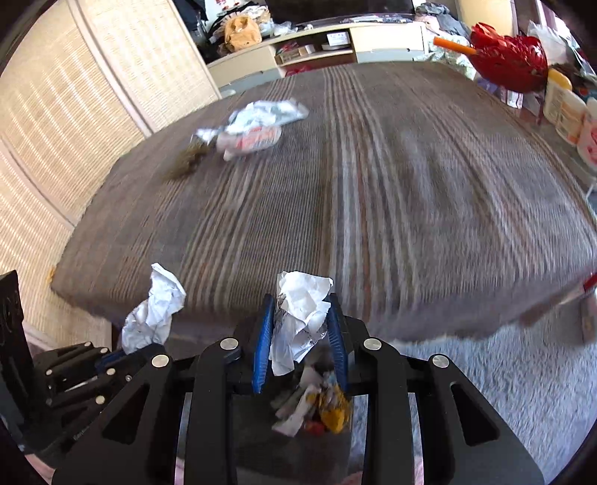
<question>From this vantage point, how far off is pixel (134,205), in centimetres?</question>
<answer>The depth is 29.0 cm.</answer>
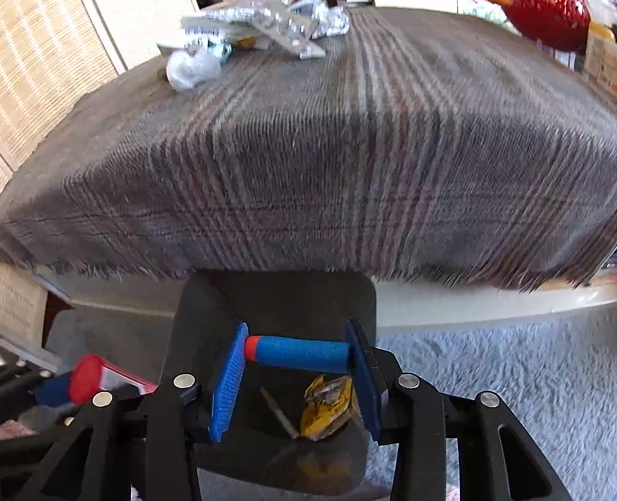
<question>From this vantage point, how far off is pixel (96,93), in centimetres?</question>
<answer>The depth is 46.2 cm.</answer>
